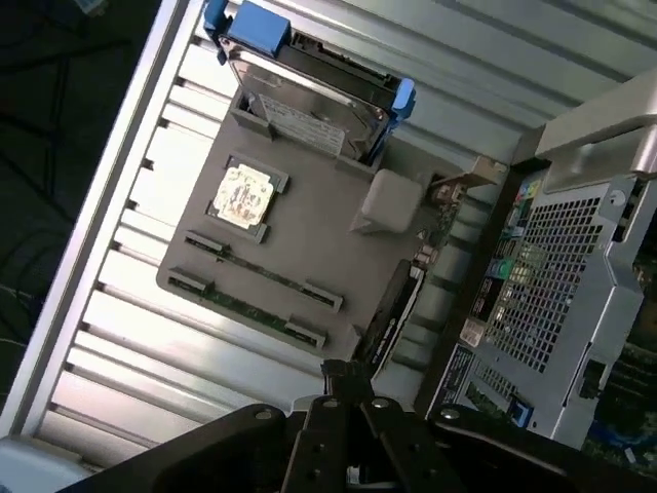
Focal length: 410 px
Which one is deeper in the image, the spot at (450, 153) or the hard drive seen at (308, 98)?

It would be the spot at (450, 153).

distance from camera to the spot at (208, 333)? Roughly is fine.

I'd say 0.37 m.

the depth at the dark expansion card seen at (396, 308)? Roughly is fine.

It's 0.29 m away.

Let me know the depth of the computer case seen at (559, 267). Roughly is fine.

I'd say 0.25 m.

